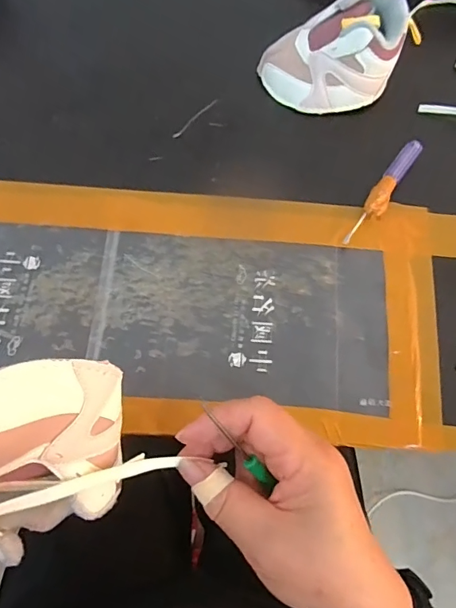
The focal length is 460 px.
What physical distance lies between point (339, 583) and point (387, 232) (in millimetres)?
280

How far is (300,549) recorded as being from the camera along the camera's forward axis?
208 millimetres

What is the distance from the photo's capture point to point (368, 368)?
350 mm

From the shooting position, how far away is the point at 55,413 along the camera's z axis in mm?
198

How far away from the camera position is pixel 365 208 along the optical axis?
394mm

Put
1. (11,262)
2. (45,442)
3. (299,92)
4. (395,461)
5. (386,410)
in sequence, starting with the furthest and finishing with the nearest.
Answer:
(395,461), (299,92), (11,262), (386,410), (45,442)

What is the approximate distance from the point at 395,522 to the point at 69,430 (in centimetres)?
99.6

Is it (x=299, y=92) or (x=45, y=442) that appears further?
(x=299, y=92)

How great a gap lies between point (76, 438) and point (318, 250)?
253 millimetres

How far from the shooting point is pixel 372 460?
1043 millimetres

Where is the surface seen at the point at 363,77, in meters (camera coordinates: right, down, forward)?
(0.122, -0.202, 0.419)

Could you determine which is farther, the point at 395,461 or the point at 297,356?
the point at 395,461

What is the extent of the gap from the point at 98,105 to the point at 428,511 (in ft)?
3.365

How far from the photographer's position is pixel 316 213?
1.292 feet

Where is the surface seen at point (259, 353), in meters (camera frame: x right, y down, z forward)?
(0.025, 0.039, 0.355)

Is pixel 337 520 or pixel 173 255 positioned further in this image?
pixel 173 255

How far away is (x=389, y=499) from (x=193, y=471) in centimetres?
91.3

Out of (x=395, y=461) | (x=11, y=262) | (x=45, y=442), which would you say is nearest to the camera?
(x=45, y=442)

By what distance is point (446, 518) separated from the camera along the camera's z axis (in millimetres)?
984

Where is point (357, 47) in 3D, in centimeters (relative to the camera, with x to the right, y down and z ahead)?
(11.2, -22.0, 40.4)

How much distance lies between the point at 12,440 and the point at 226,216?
10.45 inches

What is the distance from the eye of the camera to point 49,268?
1.259 ft

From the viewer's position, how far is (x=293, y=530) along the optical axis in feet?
0.693
